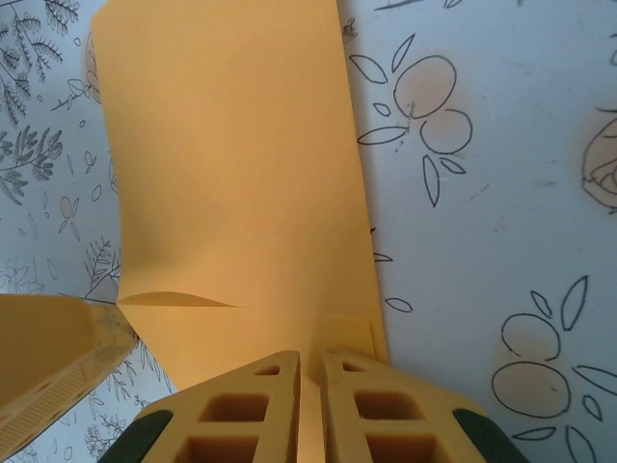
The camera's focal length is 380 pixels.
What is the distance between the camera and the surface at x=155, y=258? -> roughly 126 mm
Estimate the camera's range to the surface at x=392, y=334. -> roughly 85 mm
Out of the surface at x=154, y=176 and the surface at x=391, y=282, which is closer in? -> the surface at x=391, y=282
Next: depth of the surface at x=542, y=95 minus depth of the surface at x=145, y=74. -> roughly -54 mm
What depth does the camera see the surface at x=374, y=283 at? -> roughly 85 mm
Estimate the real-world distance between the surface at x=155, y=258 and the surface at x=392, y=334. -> roughly 82 mm
